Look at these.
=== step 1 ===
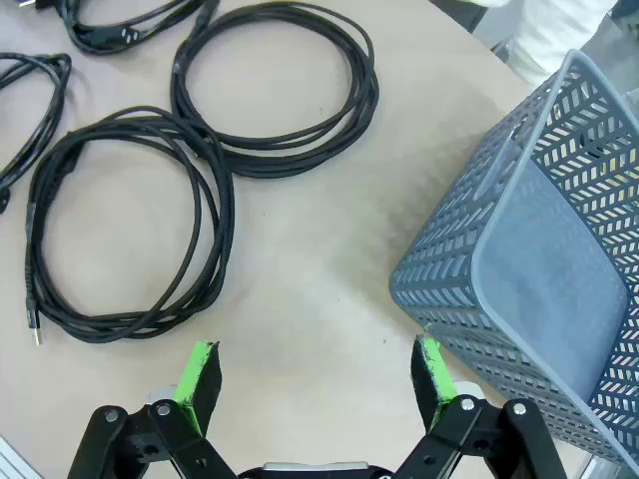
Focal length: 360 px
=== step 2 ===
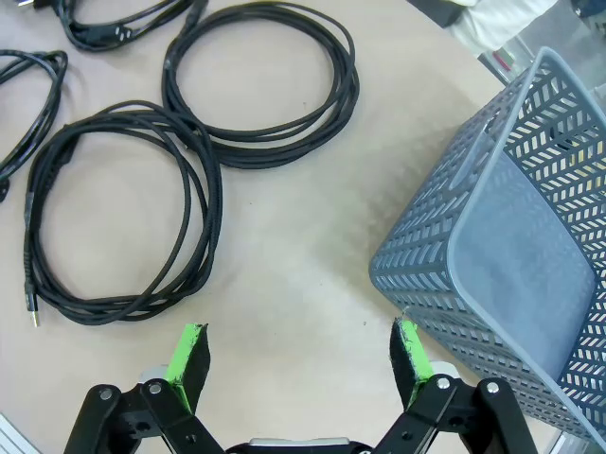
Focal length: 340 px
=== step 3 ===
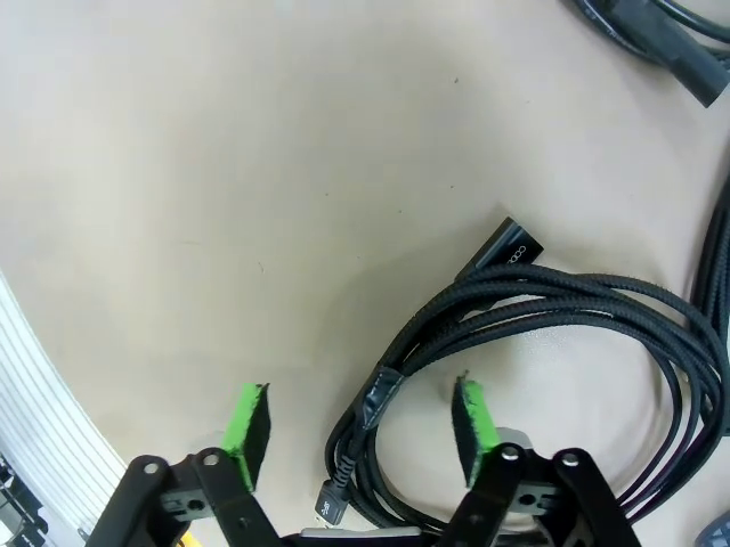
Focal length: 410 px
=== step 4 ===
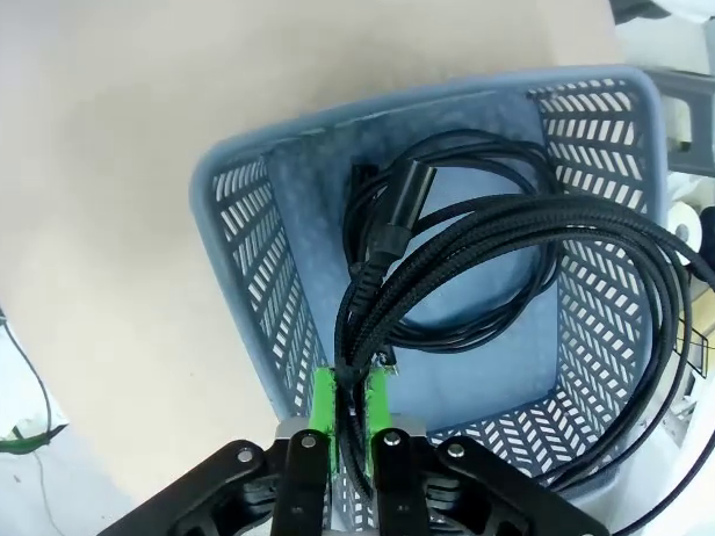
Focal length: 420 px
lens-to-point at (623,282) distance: 22.4 cm
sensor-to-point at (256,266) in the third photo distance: 15.6 cm
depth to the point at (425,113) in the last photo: 27.1 cm
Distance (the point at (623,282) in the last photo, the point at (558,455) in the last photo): 16.6 cm
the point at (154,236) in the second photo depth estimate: 24.0 cm
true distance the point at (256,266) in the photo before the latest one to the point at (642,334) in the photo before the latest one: 14.7 cm
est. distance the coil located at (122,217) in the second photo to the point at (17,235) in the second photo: 10.4 cm
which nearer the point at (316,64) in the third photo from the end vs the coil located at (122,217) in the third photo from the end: the coil located at (122,217) in the third photo from the end
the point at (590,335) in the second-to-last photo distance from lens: 14.8 cm
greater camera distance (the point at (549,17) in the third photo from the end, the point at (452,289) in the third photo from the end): the point at (549,17) in the third photo from the end
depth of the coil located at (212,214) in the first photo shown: 23.8 cm
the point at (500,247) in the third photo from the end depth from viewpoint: 29.3 cm
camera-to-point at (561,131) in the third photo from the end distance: 23.6 cm
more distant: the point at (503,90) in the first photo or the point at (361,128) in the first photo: the point at (503,90) in the first photo
